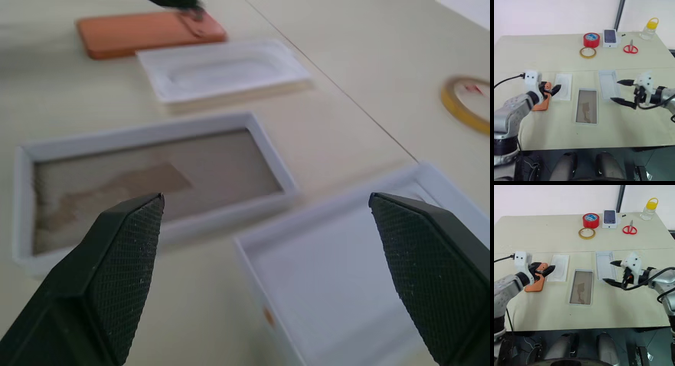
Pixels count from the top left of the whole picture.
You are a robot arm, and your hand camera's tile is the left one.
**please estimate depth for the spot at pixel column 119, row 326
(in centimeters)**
6.6 cm from the camera.

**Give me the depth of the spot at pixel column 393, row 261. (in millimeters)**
It's 89 mm away.

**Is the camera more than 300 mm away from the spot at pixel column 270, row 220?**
no

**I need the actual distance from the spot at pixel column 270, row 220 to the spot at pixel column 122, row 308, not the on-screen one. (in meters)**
They're about 0.178 m apart.

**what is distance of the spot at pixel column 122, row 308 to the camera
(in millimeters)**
That's 68 mm.

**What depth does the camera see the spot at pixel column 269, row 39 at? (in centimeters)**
Estimated at 40.8 cm.

